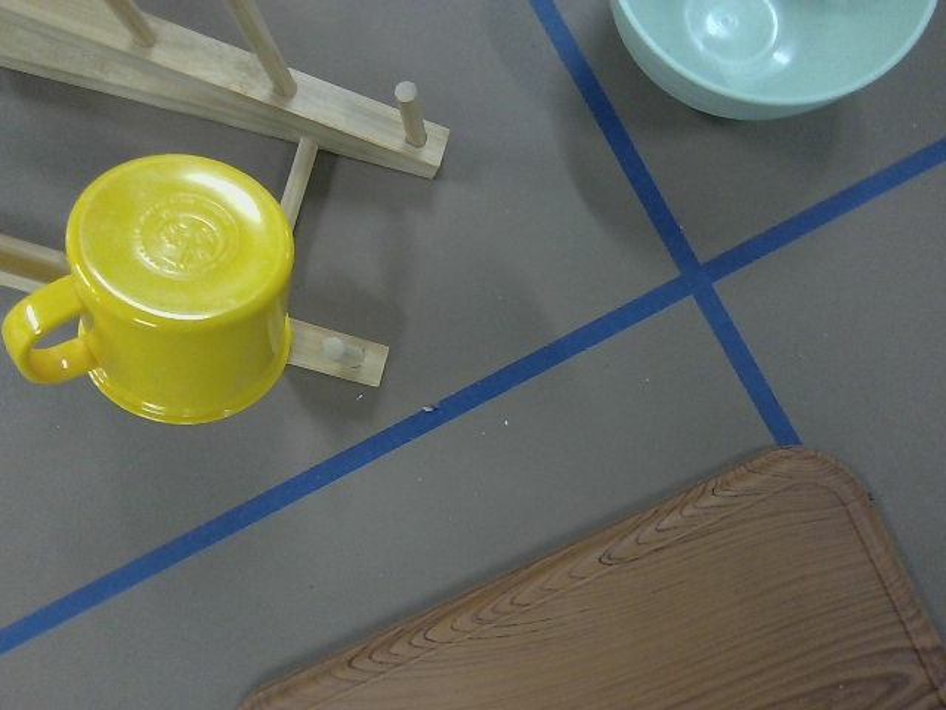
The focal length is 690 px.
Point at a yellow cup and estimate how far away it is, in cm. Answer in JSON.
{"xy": [175, 287], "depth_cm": 20.4}
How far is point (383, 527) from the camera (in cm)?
30.4
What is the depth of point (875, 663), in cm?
28.1
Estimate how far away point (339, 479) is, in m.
0.306
